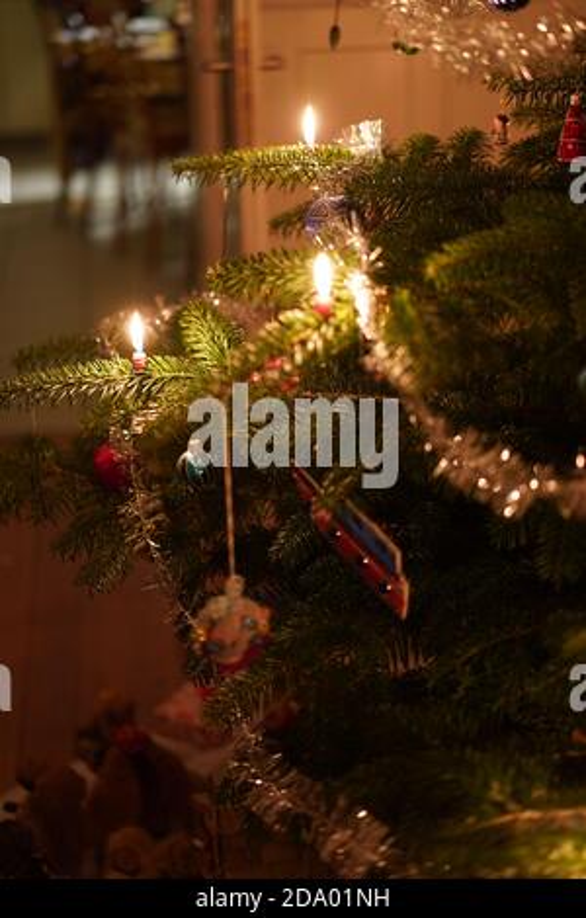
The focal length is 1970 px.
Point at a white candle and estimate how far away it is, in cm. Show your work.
Location: (137, 342)
Edges: (135, 313), (139, 372)
Span in the image = √((139 − 135)² + (372 − 313)²) = 59 px
Physical span ≈ 6.2 cm
Distance = focal length × physical span / span in the image = 1970 × 6.2 / 59 = 207.0 cm
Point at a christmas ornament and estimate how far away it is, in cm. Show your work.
Location: (360, 545)
Edges: (295, 469), (407, 614)
Span in the image = √((407 − 295)² + (614 − 469)²) = 183 px
Physical span ≈ 17.7 cm
Distance = focal length × physical span / span in the image = 1970 × 17.7 / 183 = 190.5 cm
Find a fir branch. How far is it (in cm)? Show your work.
Location: (266, 166)
Edges: (174, 170), (352, 159)
Span in the image = √((352 − 174)² + (170 − 159)²) = 178 px
Physical span ≈ 20.0 cm
Distance = focal length × physical span / span in the image = 1970 × 20.0 / 178 = 221.3 cm
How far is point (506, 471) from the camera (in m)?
1.913
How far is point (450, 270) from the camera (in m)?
1.842
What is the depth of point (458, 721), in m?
1.874
